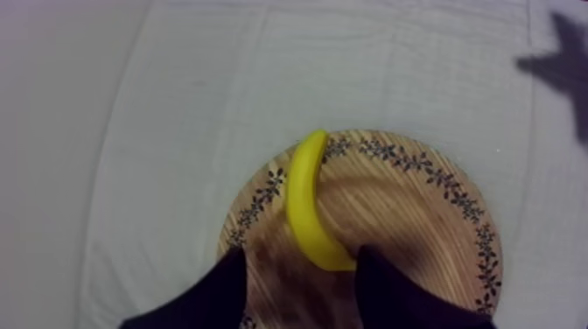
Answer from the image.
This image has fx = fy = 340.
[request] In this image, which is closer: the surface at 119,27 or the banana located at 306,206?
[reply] The banana located at 306,206 is closest.
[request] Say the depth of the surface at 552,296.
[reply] Looks like 11.3 in.
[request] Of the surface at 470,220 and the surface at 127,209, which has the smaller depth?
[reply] The surface at 470,220 is nearer the lens.
